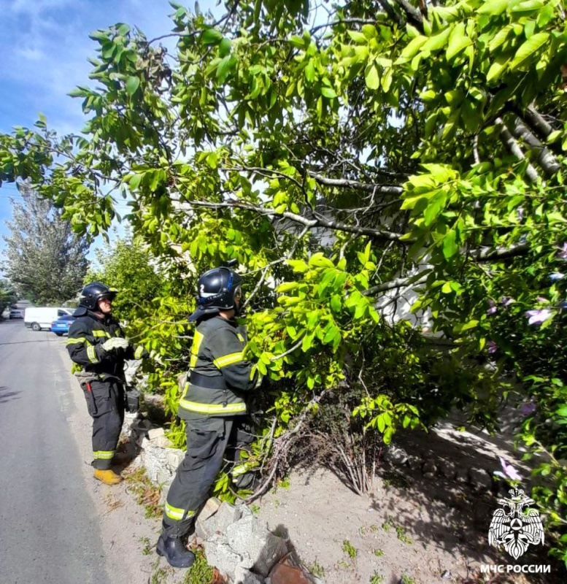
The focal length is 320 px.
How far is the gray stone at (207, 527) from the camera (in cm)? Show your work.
Edges: (216, 514), (197, 536)
Real size: about 23.5 cm
Size in the image = sqrt((216 - 197)^2 + (536 - 514)^2) = 29 px
Depth = focal length * real size / size in the image = 320 * 23.5 / 29 = 259.3 cm
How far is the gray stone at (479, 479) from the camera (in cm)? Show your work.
Edges: (469, 479), (491, 479)
Real size: about 24.1 cm
Size in the image = 491 - 469 = 22 px
Depth = focal length * real size / size in the image = 320 * 24.1 / 22 = 350.5 cm
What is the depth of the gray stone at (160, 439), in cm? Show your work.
Edges: (153, 428), (165, 448)
Real size: about 28.0 cm
Size in the image = sqrt((165 - 153)^2 + (448 - 428)^2) = 23 px
Depth = focal length * real size / size in the image = 320 * 28.0 / 23 = 389.6 cm
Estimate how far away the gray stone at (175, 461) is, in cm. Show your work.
Edges: (173, 448), (173, 472)
Real size: about 26.1 cm
Size in the image = 472 - 448 = 24 px
Depth = focal length * real size / size in the image = 320 * 26.1 / 24 = 348.0 cm
